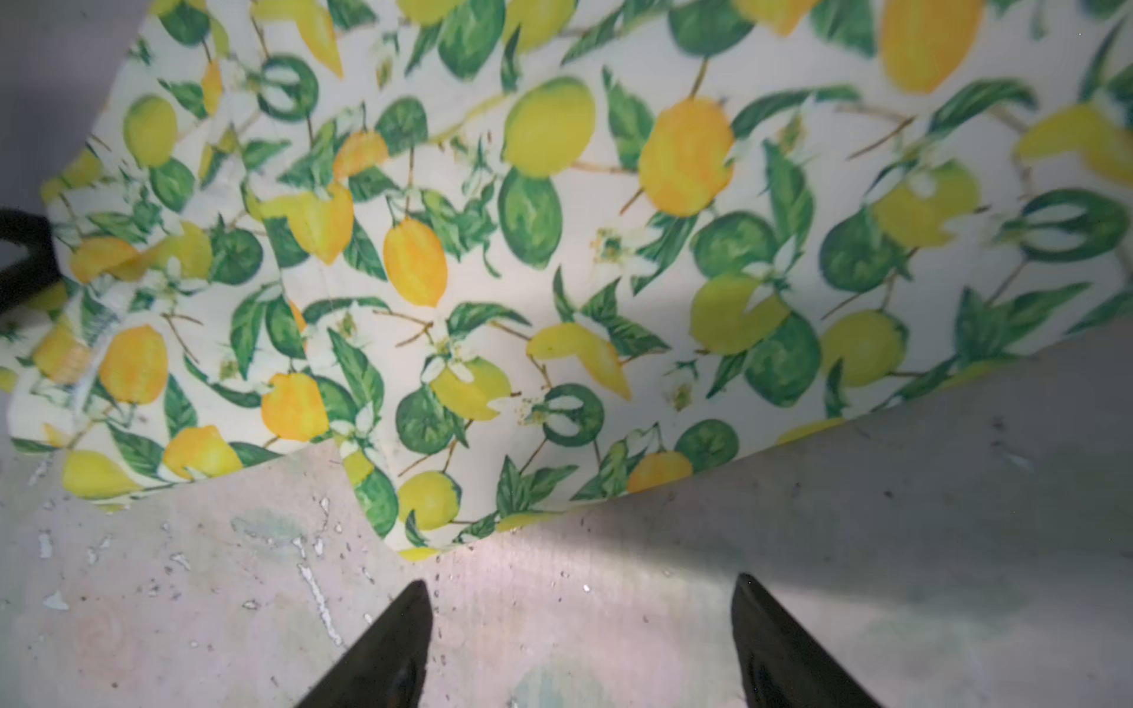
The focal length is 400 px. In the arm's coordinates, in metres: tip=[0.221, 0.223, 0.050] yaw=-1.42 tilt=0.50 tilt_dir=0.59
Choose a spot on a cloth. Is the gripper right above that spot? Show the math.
Cloth: at (552, 249)
Where the gripper would land: (598, 527)
Error right in the picture ~ -0.010 m
Error up in the picture ~ 0.082 m
Picture right, in the arm's axes = (cos(yaw), sin(yaw)) = (cos(-1.42), sin(-1.42)) = (0.150, -0.989)
Picture up, in the arm's axes = (-sin(yaw), cos(yaw)) = (0.989, 0.150)
Move = error right * picture right + error up * picture up = -0.010 * (0.150, -0.989) + 0.082 * (0.989, 0.150) = (0.080, 0.022) m
Target = tip + move = (0.221, 0.223) + (0.080, 0.022) = (0.301, 0.245) m
Length of the move = sqrt(0.080**2 + 0.022**2) = 0.083 m
Lined up (within 0.02 m)? 0.083 >= 0.02, so no
